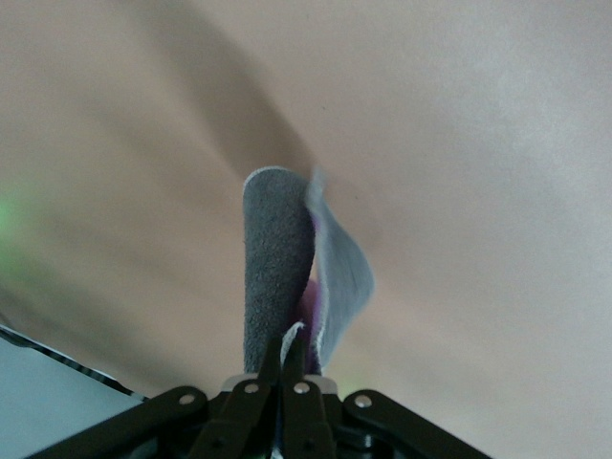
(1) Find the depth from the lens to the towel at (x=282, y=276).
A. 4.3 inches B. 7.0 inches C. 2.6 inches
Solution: B
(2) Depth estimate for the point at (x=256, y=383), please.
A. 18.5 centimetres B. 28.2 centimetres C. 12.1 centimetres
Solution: C
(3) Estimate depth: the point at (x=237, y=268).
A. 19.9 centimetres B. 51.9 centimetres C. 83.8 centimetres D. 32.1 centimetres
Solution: B
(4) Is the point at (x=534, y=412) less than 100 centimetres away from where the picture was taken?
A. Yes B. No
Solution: A
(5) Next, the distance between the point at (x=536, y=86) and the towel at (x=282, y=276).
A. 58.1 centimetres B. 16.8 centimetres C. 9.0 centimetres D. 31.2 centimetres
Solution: D
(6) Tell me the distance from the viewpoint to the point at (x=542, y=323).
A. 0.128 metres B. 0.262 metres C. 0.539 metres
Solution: C
